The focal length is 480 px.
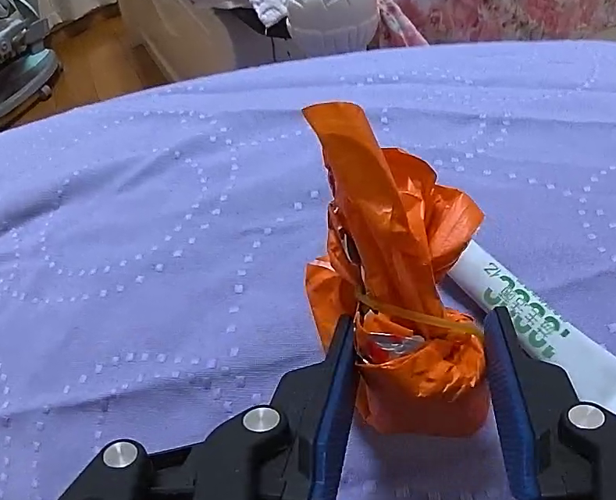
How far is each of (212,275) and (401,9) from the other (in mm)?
425

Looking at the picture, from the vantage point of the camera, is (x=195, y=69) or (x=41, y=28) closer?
(x=195, y=69)

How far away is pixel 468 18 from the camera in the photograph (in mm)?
542

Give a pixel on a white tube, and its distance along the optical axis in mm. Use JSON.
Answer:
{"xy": [539, 333], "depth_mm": 143}

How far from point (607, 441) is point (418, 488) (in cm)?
8.0

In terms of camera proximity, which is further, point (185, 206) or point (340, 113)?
point (185, 206)

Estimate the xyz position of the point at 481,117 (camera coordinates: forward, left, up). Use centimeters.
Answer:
(23.5, -9.0, 7.0)

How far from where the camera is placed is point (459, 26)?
1.777ft

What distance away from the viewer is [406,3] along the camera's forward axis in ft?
1.579

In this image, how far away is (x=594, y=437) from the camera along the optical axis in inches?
2.52

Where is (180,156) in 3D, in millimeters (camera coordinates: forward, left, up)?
(254, 71, 49)

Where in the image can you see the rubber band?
(415, 317)

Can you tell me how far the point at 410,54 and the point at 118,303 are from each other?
22.8 cm

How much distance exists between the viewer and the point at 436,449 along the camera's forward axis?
0.136 m

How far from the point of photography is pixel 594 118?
22.0cm

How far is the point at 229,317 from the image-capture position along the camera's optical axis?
7.20 inches

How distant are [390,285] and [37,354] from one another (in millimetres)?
164

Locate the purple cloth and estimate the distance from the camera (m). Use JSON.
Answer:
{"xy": [102, 271], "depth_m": 0.210}

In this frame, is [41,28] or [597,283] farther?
[41,28]

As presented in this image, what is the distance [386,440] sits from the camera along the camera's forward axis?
0.465ft
